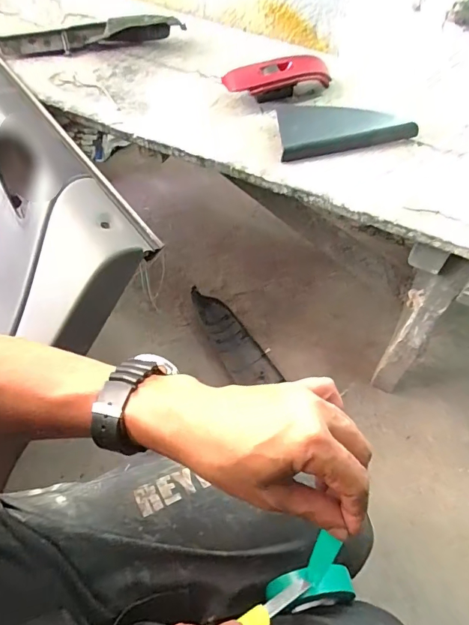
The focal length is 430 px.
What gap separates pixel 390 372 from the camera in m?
0.760

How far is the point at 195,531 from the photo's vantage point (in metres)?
0.366

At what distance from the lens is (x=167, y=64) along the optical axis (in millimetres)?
674

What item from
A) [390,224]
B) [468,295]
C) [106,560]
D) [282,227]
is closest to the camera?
[106,560]

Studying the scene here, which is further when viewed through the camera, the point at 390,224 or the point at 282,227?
the point at 282,227

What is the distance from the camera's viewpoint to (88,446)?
0.691 metres

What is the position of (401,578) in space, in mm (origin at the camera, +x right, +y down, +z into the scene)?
(255, 405, 651)

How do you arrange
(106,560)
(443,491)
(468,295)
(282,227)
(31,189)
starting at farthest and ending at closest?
1. (282,227)
2. (443,491)
3. (31,189)
4. (468,295)
5. (106,560)

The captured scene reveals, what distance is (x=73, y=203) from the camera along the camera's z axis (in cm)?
48.2

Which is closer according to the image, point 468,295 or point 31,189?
point 468,295

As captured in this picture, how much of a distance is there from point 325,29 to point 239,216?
0.435 meters

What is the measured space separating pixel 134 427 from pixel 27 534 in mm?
196

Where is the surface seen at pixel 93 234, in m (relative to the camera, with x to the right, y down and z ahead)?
(-0.153, -0.085, 0.465)

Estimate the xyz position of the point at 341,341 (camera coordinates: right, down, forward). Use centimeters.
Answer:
(21.4, 5.8, 85.8)

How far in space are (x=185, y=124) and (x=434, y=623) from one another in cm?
79.2

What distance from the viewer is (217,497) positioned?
1.260 ft

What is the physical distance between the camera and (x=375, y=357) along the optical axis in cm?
84.1

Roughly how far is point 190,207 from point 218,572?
85.7 centimetres

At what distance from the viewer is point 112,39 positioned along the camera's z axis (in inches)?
25.95

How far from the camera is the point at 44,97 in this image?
0.619m

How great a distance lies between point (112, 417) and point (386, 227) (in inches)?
15.20

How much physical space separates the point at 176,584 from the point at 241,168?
0.458 metres

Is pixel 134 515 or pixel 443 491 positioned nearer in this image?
pixel 134 515
